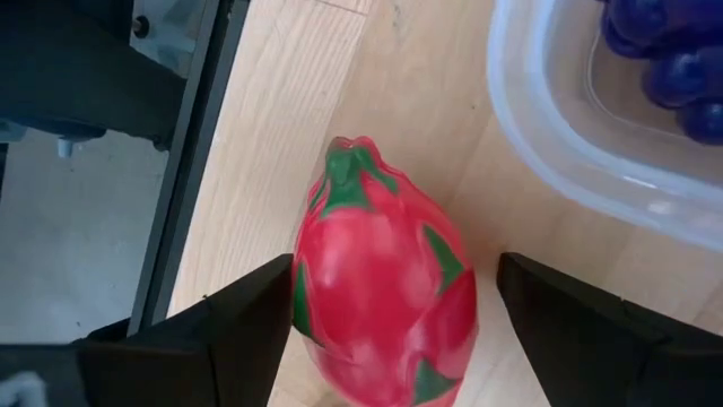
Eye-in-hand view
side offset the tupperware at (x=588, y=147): 4.9 cm right
